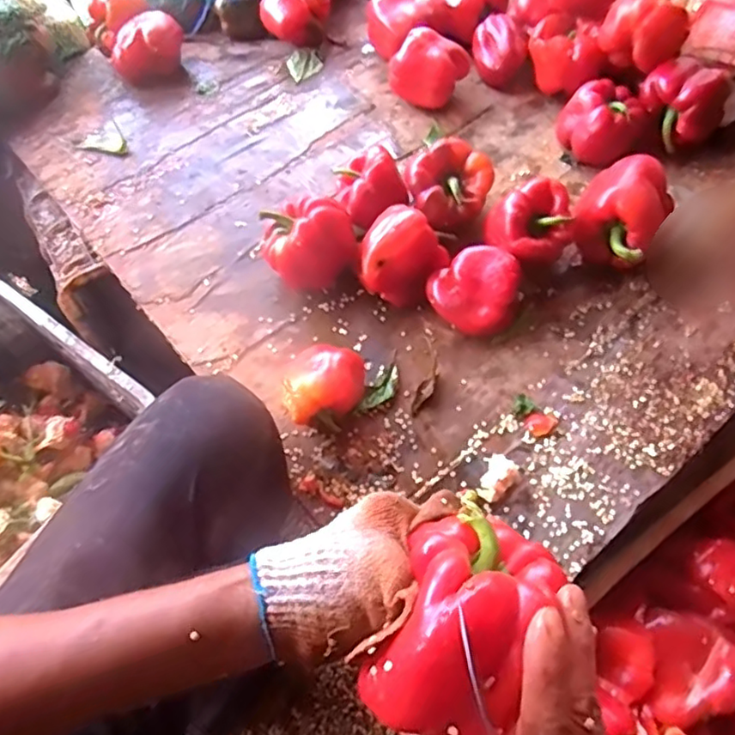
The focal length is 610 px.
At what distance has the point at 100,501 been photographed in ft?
1.465

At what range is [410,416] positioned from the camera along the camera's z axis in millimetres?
601

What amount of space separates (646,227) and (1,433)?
79.9 centimetres

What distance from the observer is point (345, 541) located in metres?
0.328

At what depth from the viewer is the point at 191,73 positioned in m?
0.893

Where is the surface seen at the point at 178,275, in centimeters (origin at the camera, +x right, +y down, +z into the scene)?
(-21.8, -10.6, 69.7)

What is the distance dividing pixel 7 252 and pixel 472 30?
86.9cm

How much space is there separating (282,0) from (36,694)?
0.900m

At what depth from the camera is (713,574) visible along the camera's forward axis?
1.940 ft

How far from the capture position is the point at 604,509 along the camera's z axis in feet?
1.822

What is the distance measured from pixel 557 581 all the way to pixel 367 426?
31.7 centimetres

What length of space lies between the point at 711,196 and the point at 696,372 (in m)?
0.261

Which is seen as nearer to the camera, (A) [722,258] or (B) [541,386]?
(B) [541,386]

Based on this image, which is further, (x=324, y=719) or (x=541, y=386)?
(x=324, y=719)

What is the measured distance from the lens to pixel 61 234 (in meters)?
0.772

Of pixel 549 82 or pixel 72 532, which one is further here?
pixel 549 82

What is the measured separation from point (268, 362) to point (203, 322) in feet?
0.301

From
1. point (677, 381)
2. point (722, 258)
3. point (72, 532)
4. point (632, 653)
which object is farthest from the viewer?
point (722, 258)

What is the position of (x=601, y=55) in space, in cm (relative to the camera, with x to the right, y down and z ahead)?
(29.8, -39.7, 77.0)

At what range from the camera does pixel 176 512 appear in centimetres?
45.1

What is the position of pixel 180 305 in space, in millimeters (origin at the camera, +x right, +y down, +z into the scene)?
(-209, -70, 678)

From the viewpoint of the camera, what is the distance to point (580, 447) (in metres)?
0.585

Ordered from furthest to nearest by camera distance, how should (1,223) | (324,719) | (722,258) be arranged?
1. (1,223)
2. (324,719)
3. (722,258)
